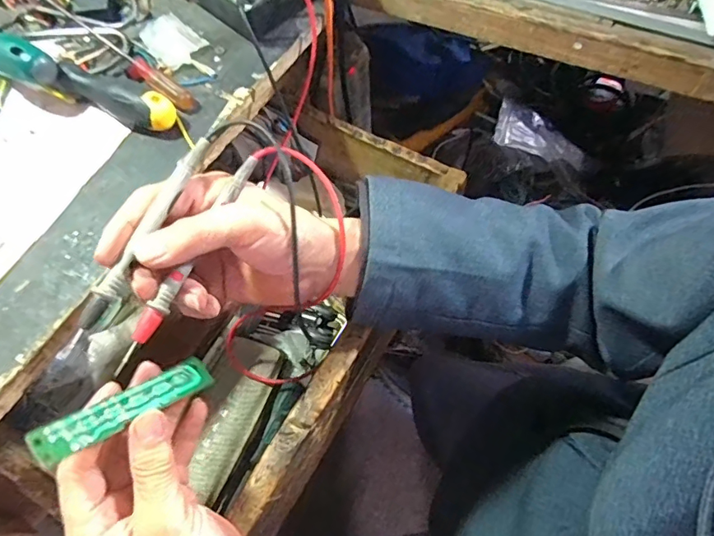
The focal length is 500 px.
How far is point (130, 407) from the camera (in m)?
0.276
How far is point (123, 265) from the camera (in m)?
0.278
